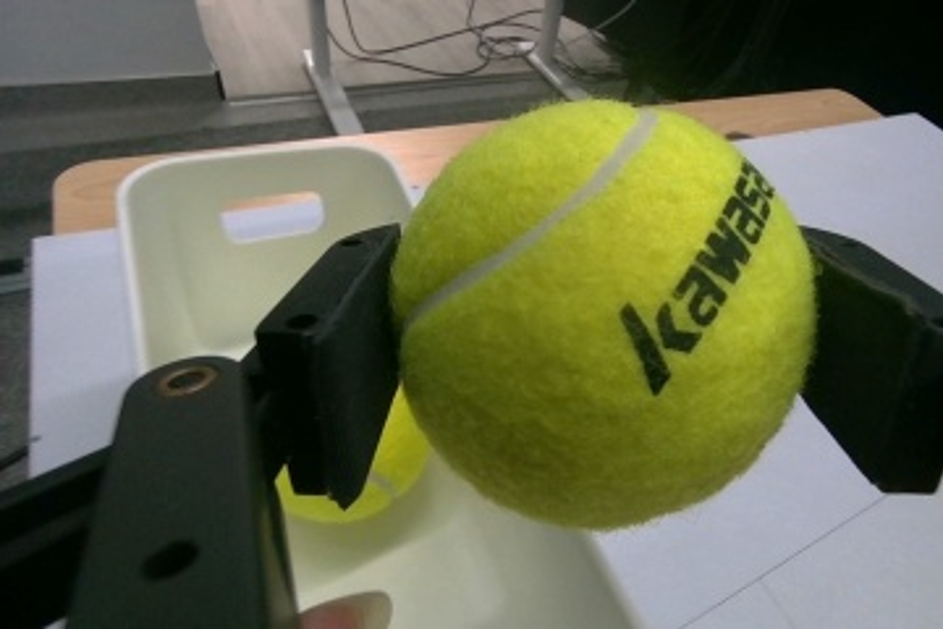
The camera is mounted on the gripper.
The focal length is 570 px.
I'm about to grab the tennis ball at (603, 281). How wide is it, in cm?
6cm
